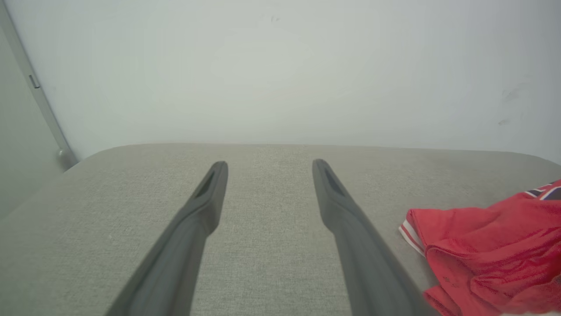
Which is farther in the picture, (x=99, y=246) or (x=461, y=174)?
(x=461, y=174)

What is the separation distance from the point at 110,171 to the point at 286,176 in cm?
31.3

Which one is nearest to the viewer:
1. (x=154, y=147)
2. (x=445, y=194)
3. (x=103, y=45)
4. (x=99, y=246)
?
(x=99, y=246)

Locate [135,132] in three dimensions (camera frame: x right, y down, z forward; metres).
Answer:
(-0.447, -0.056, 0.662)

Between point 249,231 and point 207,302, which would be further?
point 249,231

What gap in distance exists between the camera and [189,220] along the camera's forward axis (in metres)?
0.074

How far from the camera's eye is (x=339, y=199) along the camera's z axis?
0.256 ft

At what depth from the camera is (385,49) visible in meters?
0.557

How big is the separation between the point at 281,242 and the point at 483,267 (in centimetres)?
20.0

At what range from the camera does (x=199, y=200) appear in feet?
0.269

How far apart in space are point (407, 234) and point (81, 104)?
0.856 meters

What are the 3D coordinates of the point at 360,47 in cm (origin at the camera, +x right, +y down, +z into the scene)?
(21.3, -26.7, 55.3)

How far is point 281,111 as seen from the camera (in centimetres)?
63.2

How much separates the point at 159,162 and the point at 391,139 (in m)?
0.656

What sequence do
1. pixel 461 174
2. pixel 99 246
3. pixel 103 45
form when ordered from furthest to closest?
pixel 103 45 → pixel 461 174 → pixel 99 246

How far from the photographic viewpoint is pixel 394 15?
519 mm

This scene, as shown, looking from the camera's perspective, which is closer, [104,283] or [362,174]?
[104,283]

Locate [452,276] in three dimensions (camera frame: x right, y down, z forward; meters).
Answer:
(0.178, 0.129, 0.210)

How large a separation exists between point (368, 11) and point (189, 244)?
0.630m

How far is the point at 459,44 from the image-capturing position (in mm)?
553

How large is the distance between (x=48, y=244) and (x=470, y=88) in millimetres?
961

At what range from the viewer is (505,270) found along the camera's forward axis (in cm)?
18.2

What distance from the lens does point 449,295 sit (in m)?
0.196
